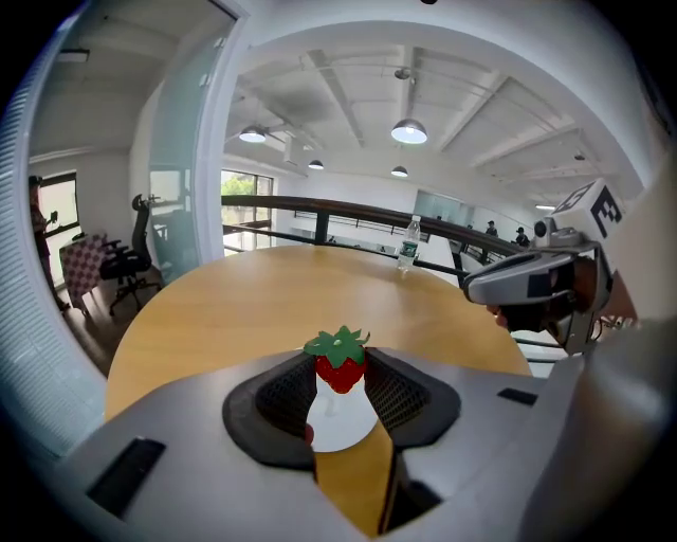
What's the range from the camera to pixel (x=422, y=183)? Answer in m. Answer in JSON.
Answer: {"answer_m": 5.08}
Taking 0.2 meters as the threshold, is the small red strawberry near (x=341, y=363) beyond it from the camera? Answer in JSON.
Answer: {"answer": false}
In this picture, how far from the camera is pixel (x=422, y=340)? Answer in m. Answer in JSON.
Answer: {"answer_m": 0.29}
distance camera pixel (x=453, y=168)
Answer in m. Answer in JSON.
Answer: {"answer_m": 4.53}
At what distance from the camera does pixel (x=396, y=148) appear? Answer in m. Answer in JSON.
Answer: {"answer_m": 4.76}
